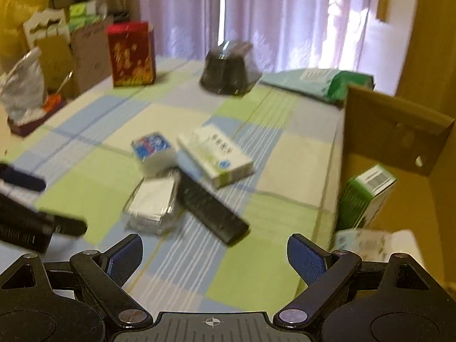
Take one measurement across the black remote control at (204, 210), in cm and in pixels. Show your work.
Physical size: about 3.6 cm
Edge pixels: (198, 219), (215, 197)
Apparent size = sqrt((215 - 198)^2 + (219 - 197)^2) = 28 px
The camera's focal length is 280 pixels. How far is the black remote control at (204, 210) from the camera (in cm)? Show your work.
Depth = focal length * physical size / apparent size = 280 * 3.6 / 28 = 36.0 cm
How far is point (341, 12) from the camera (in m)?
1.134
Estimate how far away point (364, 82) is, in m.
0.525
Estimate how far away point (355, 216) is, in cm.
23.6
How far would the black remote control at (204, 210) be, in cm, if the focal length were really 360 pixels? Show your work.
Depth = focal length * physical size / apparent size = 360 * 3.6 / 28 = 46.3 cm
